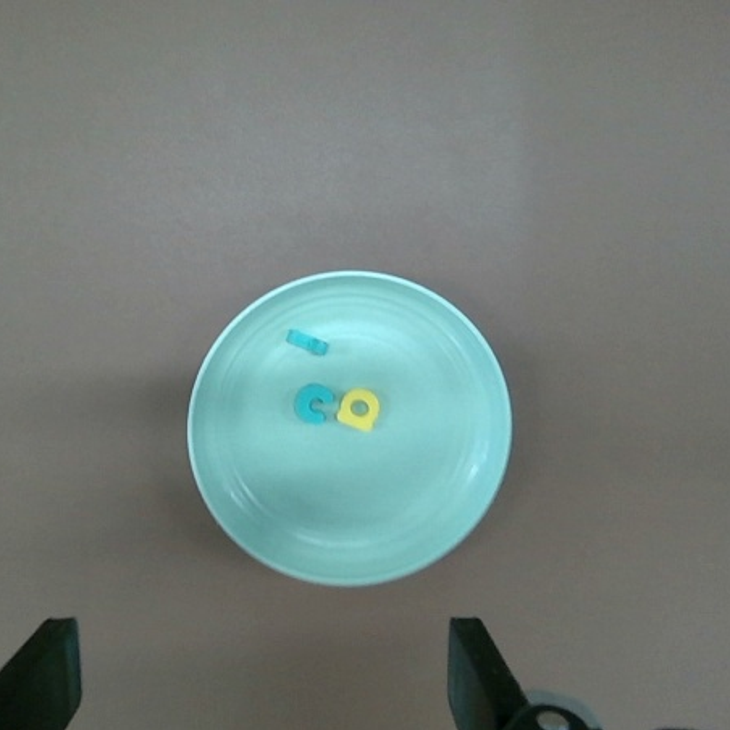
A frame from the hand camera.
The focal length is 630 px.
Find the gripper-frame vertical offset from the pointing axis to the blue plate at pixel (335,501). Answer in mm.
Go 28 millimetres down.

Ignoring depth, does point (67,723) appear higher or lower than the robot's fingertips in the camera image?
Point (67,723) is lower in the camera image.

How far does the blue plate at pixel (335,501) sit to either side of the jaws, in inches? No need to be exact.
1 inch to the right or so.

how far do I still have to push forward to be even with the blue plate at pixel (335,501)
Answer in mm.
Close to 240 millimetres.

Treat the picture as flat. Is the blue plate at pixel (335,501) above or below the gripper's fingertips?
In the picture, the blue plate at pixel (335,501) is above the gripper's fingertips.

